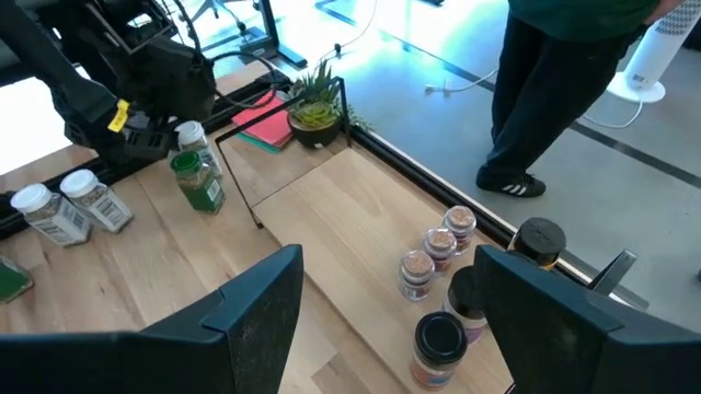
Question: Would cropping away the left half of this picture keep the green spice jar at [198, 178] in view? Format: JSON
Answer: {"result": "no"}

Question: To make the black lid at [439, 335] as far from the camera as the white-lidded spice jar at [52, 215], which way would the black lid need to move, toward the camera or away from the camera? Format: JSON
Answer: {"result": "away from the camera"}

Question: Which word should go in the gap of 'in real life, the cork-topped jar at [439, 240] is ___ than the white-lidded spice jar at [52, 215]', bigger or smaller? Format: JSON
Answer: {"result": "smaller"}

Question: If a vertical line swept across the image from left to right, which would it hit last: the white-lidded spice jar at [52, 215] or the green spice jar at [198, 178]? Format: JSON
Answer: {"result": "the green spice jar"}

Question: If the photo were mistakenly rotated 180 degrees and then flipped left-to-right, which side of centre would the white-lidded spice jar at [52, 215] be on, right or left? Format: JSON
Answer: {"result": "left"}

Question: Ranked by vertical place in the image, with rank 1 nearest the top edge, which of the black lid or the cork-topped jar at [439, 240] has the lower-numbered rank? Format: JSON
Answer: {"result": "the cork-topped jar"}

